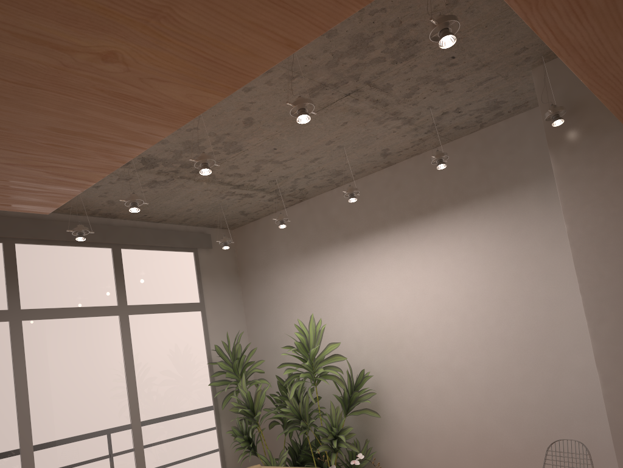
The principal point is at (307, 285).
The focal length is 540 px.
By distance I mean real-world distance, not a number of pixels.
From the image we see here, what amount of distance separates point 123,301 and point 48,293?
28.6 inches

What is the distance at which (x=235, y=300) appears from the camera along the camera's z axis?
21.5ft

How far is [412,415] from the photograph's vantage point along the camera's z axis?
509 cm

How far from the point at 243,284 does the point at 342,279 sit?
1534 millimetres

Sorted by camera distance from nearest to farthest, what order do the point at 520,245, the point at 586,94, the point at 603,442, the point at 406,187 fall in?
1. the point at 586,94
2. the point at 603,442
3. the point at 520,245
4. the point at 406,187

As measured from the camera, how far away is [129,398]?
5.26 meters

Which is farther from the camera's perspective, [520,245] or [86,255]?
[86,255]

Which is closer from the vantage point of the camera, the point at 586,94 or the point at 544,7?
the point at 544,7

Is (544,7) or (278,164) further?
(278,164)

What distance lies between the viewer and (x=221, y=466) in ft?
19.4

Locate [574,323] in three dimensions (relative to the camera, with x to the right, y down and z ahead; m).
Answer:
(2.06, 0.29, 4.16)

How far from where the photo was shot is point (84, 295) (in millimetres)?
5125

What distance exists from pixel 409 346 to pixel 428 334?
234mm

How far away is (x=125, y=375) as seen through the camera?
208 inches

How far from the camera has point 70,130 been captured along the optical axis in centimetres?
186

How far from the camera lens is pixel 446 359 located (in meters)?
4.86

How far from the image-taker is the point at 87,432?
16.1 feet

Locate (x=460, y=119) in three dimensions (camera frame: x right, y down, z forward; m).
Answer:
(1.23, -1.34, 4.34)

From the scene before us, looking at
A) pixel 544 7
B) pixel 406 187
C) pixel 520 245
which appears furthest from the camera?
pixel 406 187

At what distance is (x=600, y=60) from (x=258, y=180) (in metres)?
3.20

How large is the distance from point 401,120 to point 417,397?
2509 millimetres

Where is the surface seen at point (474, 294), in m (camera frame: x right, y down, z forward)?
(1.46, 0.07, 4.68)

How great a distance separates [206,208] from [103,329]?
161 cm
